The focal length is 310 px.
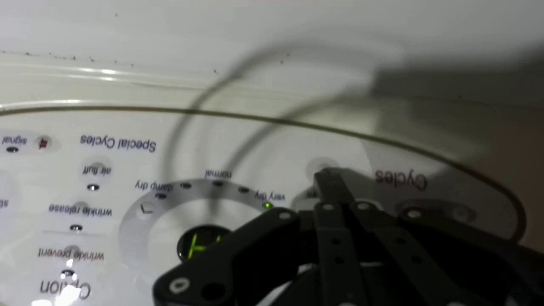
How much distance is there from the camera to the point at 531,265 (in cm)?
9.2

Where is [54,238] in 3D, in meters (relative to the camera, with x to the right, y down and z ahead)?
(-0.116, 0.044, 0.164)

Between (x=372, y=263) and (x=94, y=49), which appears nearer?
(x=372, y=263)

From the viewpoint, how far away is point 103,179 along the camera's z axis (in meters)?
0.171

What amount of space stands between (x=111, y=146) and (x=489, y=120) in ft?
0.754

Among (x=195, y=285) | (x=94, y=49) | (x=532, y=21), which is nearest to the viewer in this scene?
(x=195, y=285)

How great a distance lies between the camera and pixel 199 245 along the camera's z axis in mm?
170

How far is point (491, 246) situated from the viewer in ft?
0.329

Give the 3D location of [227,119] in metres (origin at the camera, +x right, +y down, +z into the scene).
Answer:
(-0.028, -0.021, 0.186)

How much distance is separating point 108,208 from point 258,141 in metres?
0.089

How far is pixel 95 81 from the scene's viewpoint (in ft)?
0.611

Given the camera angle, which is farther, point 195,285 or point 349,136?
point 349,136

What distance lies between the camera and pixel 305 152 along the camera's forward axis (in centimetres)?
18.4

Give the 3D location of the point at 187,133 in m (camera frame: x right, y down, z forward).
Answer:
(-0.050, -0.012, 0.182)

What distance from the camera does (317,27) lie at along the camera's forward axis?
16.7 centimetres

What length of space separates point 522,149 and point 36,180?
284 millimetres

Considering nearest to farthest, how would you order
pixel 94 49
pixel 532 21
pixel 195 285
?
pixel 195 285, pixel 532 21, pixel 94 49

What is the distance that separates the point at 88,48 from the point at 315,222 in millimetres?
166

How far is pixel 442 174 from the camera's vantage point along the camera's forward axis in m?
0.186

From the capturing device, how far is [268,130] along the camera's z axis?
0.186 m

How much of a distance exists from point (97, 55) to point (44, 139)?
0.186ft

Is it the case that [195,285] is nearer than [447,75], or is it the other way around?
[195,285]

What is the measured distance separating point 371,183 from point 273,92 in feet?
0.266
